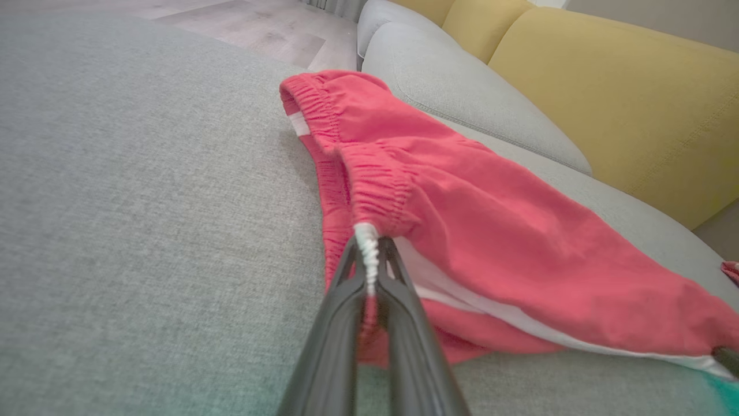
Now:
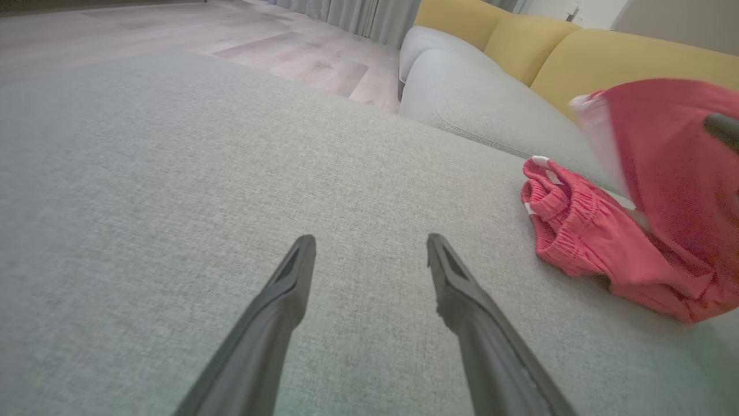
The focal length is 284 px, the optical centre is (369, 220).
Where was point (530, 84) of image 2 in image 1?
[487, 62]
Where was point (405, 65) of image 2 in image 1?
[363, 39]
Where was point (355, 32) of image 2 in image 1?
[310, 3]
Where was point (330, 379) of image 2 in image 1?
hidden
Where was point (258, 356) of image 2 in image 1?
on the gripper
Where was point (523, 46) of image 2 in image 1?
[480, 23]
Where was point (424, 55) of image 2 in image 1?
[382, 29]
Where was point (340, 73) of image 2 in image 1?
[295, 45]
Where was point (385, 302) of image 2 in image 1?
hidden
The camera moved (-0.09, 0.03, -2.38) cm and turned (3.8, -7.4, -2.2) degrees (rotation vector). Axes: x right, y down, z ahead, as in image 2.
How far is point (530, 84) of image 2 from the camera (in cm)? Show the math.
In image 1: (487, 62)
Lens distortion: small
Without the rotation = (487, 62) rotated by (-3.8, 7.4, 2.2) degrees = (534, 82)
Disparity in x = 534 - 530 = 4 px, too small to triangulate
Depth ≈ 149.1 cm
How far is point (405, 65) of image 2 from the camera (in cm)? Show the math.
In image 1: (363, 39)
Lens distortion: small
Without the rotation = (363, 39) rotated by (-3.8, 7.4, 2.2) degrees = (406, 64)
Disparity in x = 406 - 405 = 1 px, too small to triangulate
Depth ≈ 172.0 cm
